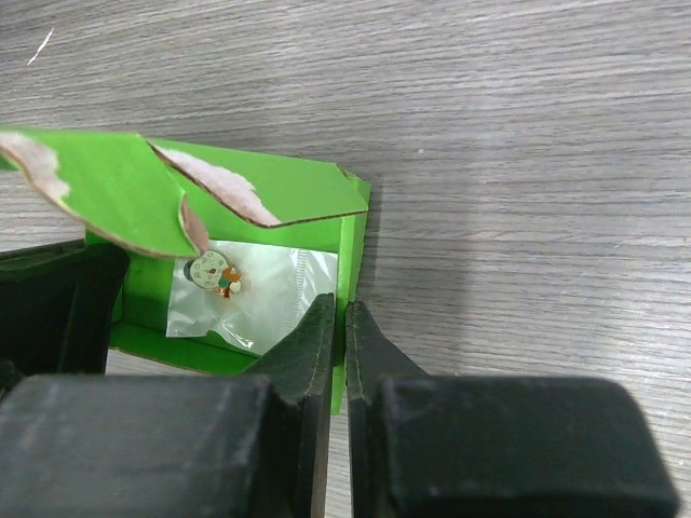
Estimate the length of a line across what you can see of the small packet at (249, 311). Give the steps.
Physical span ≈ 4.3 cm
Edges: (245, 348), (258, 244)
Span in pixels = √((258 − 245)² + (348 − 244)²) = 105 px
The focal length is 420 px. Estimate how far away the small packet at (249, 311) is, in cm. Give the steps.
Depth = focal length × physical span / span in pixels = 420 × 4.3 / 105 = 17.2 cm
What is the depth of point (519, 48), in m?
0.141
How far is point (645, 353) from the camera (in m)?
0.130
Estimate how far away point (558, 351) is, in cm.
13.8
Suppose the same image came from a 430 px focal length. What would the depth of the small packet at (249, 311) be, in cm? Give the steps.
Depth = focal length × physical span / span in pixels = 430 × 4.3 / 105 = 17.6 cm
